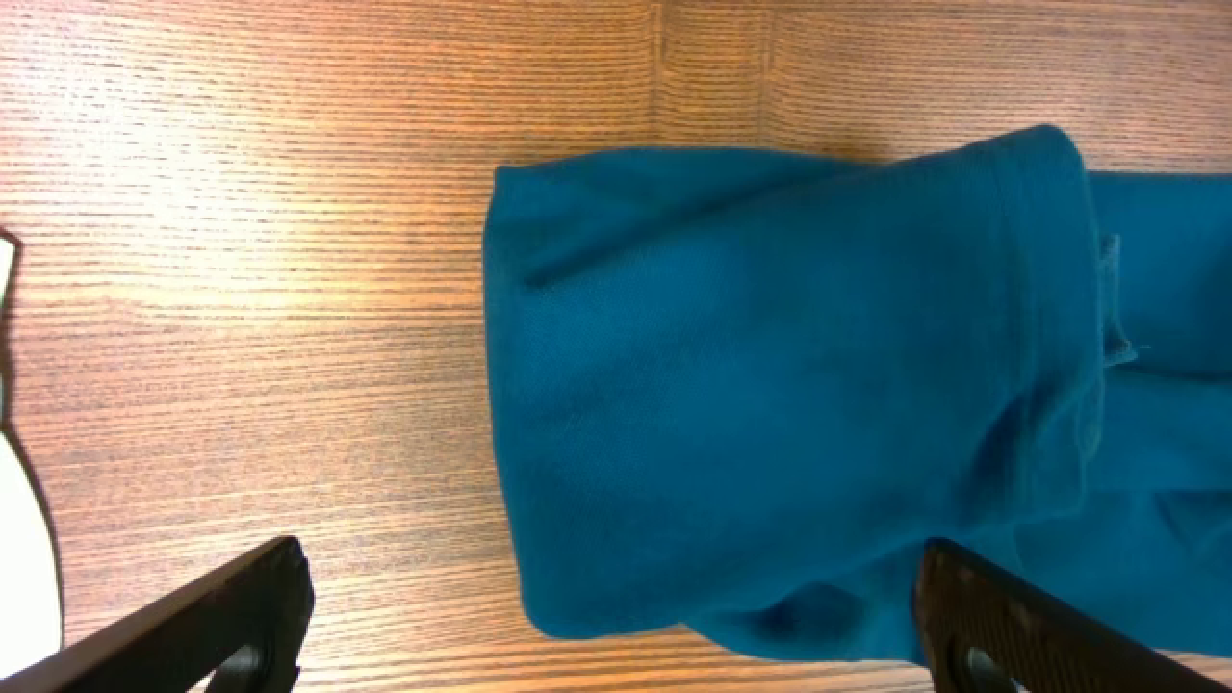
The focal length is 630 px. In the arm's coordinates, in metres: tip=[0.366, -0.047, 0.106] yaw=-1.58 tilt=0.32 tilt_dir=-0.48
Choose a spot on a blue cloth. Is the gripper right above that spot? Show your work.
Blue cloth: pixel (819, 376)
Spot straight below the gripper: (569, 420)
Gap right in the picture ≈ 0.070 m
Gap up in the picture ≈ 0.013 m
Picture right, in the arm's axes = (cos(yaw), sin(yaw)) = (cos(-1.58), sin(-1.58)) = (-0.009, -1.000)
Picture up, in the arm's axes = (-sin(yaw), cos(yaw)) = (1.000, -0.009)
Move = gap right × picture right + gap up × picture up = 0.070 × (-0.009, -1.000) + 0.013 × (1.000, -0.009) = (0.012, -0.070) m
New position = tip + move = (0.366, -0.047) + (0.012, -0.070) = (0.378, -0.117) m
Distance to move = √(0.012² + (-0.070)²) = 0.071 m
Lined up (within 0.02 m)? 0.071 ≥ 0.02, so no
